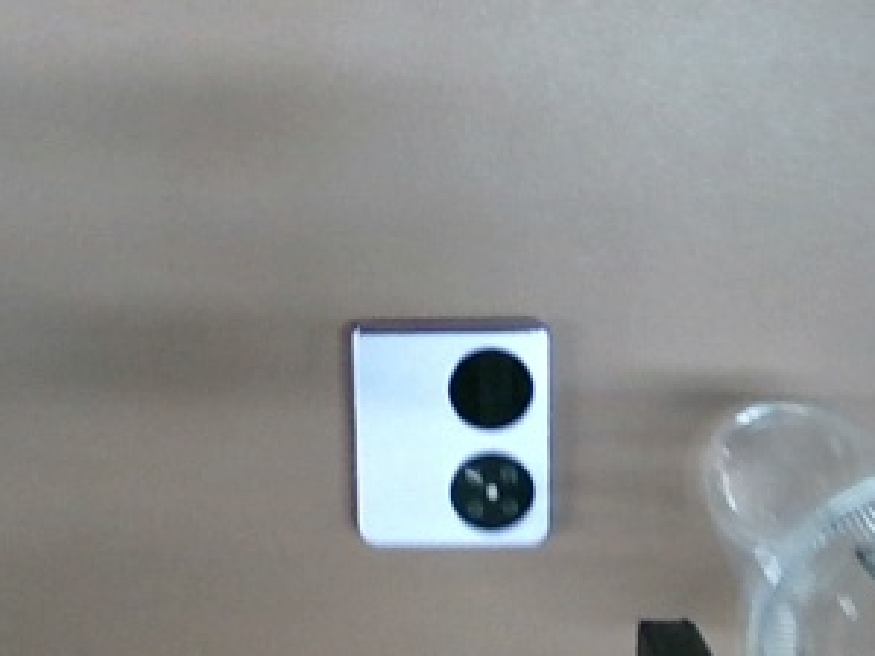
How far back from the lens is the phone?
0.434 meters.
Across, is the phone bigger than 0.1 meters?
No.
